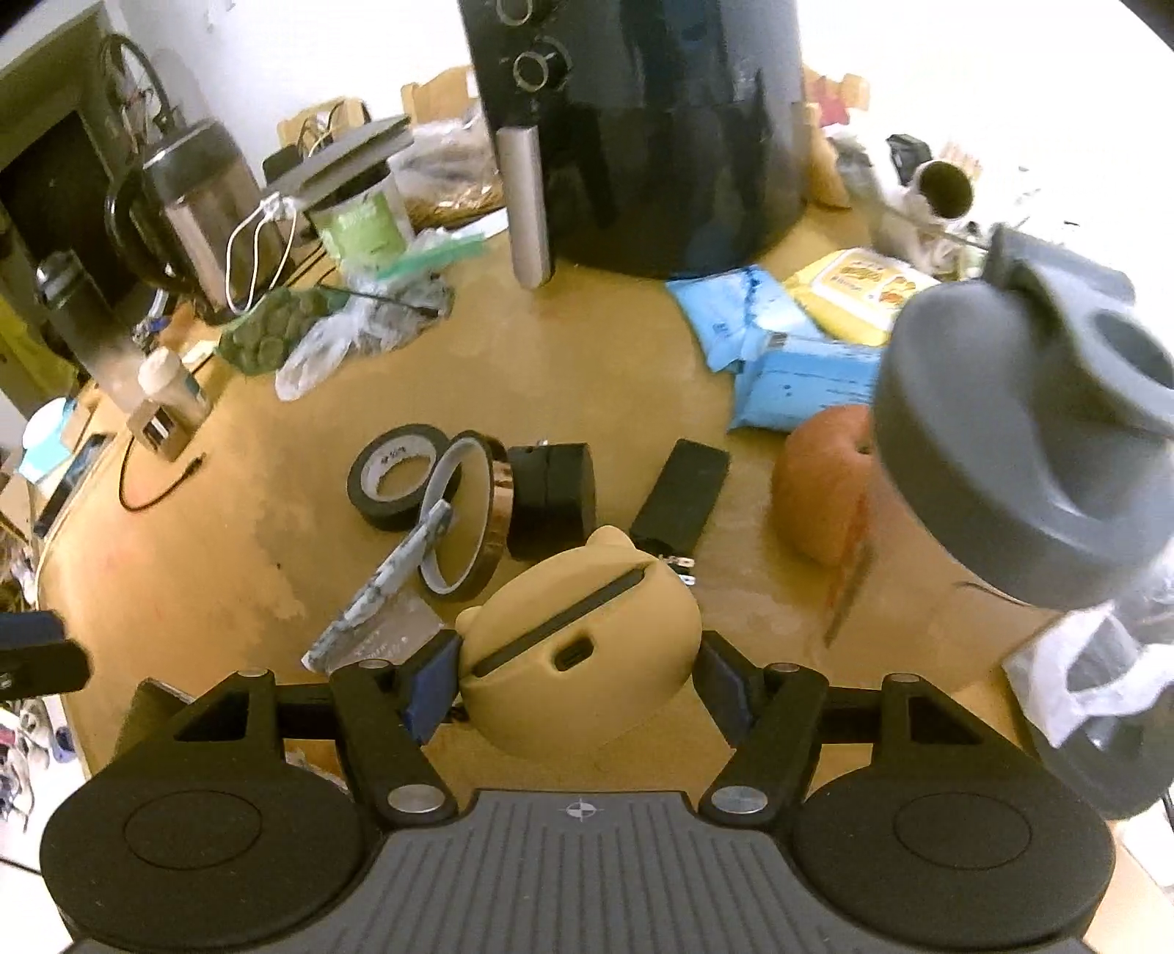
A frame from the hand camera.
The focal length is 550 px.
Q: Which appears later when sweeping across the photo from left to right, the black tape at <413, 442> or the apple at <825, 461>?
A: The apple.
Q: With the camera held level facing north, which way from centre lies the apple at <825, 461>, west or east?
A: East.
Q: If the camera may only move in a straight line, which of the black tape at <413, 442> or the apple at <825, 461> is the shorter trip to bump?
A: The apple.
Q: A robot ignoring depth compares the image sizes of the apple at <825, 461> and the black tape at <413, 442>. Would it underestimate or overestimate the true size of the apple at <825, 461> relative to the black tape at <413, 442>?
A: Overestimate.
